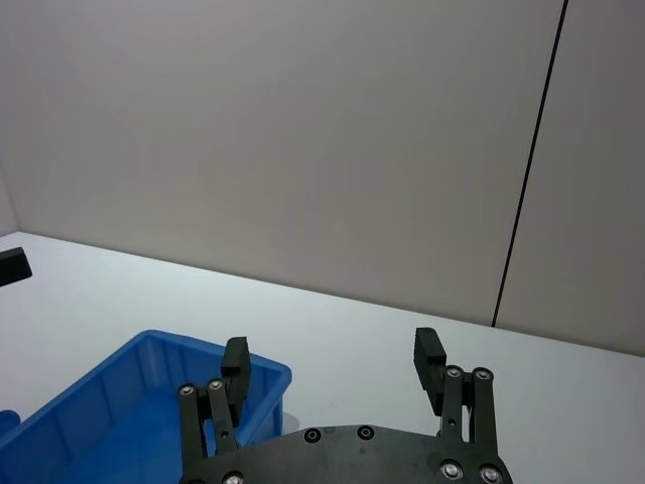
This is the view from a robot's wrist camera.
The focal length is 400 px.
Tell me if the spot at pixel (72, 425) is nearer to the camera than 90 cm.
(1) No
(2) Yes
(2) Yes

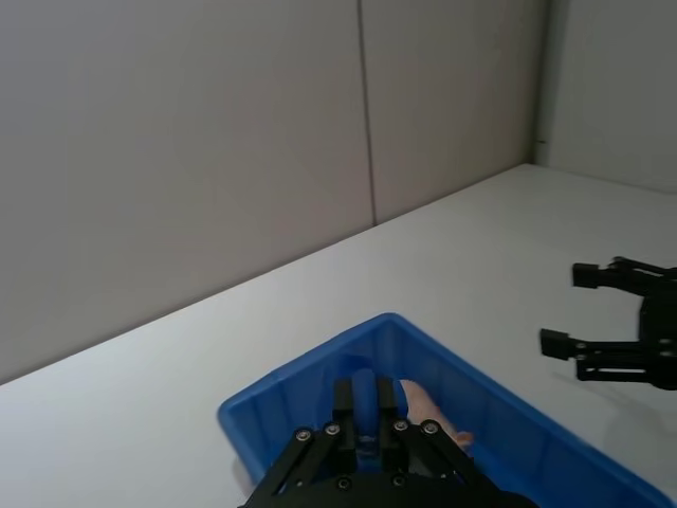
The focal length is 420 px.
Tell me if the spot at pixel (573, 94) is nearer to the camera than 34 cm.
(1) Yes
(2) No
(2) No

